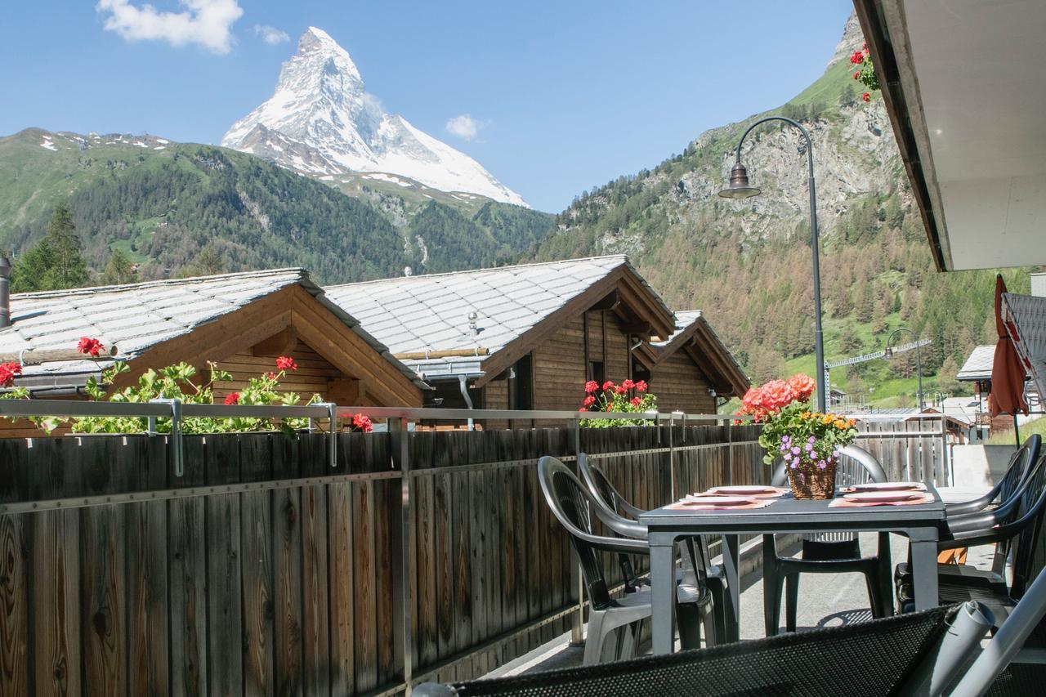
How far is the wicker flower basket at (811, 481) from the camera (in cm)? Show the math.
Endpoints: (788, 477), (835, 477)
True size ~ 23.6 cm
Apparent size = 835 - 788 = 47 px
Focal length ~ 1060 px
Distance from the camera = focal length * true size / apparent size = 1060 * 23.6 / 47 = 532.3 cm
